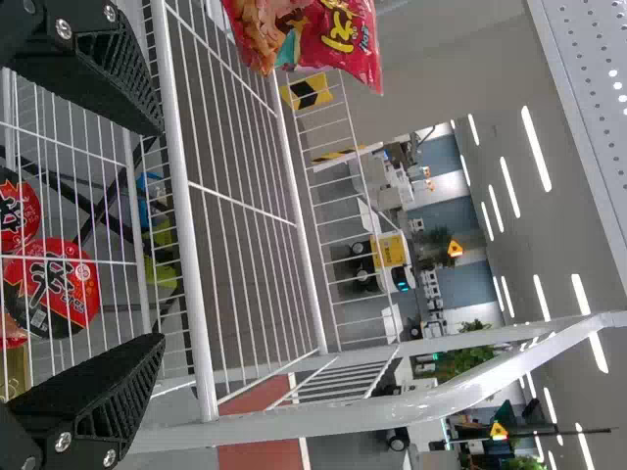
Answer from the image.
1. What is the depth separation between the surface at column 560, row 50 and the surface at column 402, row 259, the farther of the two? Give it in feet. Reply in plain English.
Something like 13.9 feet.
2. What's the length of the vector from the surface at column 350, row 56 to the surface at column 402, row 259? Give it in feet. Reply in plain English.
About 14.3 feet, straight-line.
3. Would the surface at column 458, row 105 be farther from the viewpoint than the surface at column 404, row 65? Answer yes or no.
Yes
